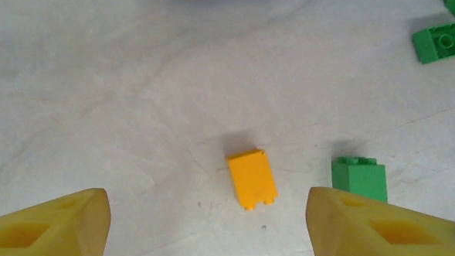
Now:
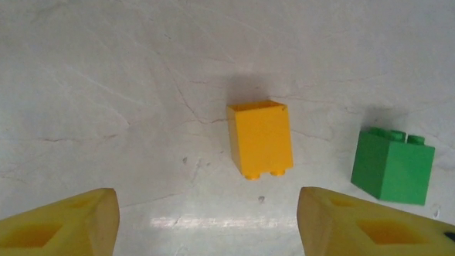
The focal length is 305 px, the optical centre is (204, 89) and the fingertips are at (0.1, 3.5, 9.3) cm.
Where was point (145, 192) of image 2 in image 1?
[173, 235]
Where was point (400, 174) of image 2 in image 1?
[362, 190]
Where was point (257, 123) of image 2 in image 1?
[245, 166]
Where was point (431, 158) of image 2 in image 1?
[384, 174]
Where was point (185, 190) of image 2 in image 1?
[203, 229]
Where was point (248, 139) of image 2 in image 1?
[241, 178]
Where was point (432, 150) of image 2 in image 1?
[383, 167]
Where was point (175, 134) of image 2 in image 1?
[189, 184]
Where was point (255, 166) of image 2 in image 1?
[250, 198]
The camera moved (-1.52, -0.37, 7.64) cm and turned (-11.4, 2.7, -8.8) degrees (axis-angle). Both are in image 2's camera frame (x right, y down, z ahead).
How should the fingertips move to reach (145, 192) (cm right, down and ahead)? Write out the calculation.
In image 1: (173, 235)
Lens distortion: small
Corrected for the turn = (173, 235) rotated by (11.4, -2.7, 8.8) degrees = (145, 160)
Disparity in y = 160 − 192 = -32 px
Pixels from centre = 160 − 89 = 71 px
Depth = (focal length × move down − pixels from centre × move ahead) ÷ disparity = (305 × (-0.37) − 71 × 7.64) ÷ (-32) = (-112.85 − 542.44) ÷ (-32) = -655.29 ÷ (-32) = 20.5 cm
Right of the camera = (x − centre x) × depth ÷ focal length = (145 − 204) × 20.5 ÷ 305 = -4.0 cm
Down from the camera = (y − centre y) × depth ÷ focal length = (192 − 89) × 20.5 ÷ 305 = 6.9 cm
Offset = (right, down, depth) − fingertips = (-4.0, 6.9, 20.5) − (0.1, 3.5, 9.3) = (-4.1, 3.4, 11.2) cm
Between the fingers? no
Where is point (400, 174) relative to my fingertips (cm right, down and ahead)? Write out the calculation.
In image 1: (362, 190)
Lens distortion: small
Corrected for the turn = (362, 190) rotated by (11.4, -2.7, 8.8) degrees = (325, 145)
Disparity in x = 325 − 400 = -75 px
Pixels from centre = 325 − 204 = 121 px
Depth = (focal length × move right − pixels from centre × move ahead) ÷ disparity = (305 × (-1.52) − 121 × 7.64) ÷ (-75) = (-463.6 − 924.44) ÷ (-75) = -1388.04 ÷ (-75) = 18.5 cm
Right of the camera ≈ 12.1 cm
Down from the camera ≈ 5.2 cm
Offset = (right, down, depth) − fingertips = (12.1, 5.2, 18.5) − (0.1, 3.5, 9.3) = (12.0, 1.7, 9.2) cm
Between the fingers? no
